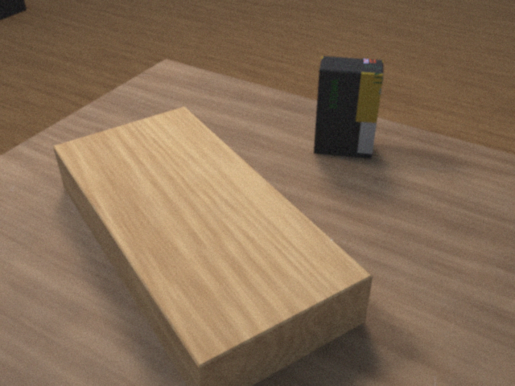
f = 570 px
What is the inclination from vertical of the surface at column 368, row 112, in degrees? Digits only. 0
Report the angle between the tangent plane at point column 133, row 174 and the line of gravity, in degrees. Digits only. 90
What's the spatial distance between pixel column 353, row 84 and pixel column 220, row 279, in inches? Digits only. 6
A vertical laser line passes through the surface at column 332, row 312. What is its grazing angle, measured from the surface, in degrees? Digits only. 0
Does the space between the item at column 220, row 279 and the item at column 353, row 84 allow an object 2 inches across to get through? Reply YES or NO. YES
